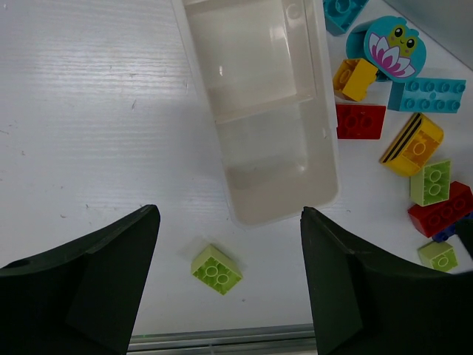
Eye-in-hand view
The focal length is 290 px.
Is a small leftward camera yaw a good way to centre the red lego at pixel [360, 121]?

no

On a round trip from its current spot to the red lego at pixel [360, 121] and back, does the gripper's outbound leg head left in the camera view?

no

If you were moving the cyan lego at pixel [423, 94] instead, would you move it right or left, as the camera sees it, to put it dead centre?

left

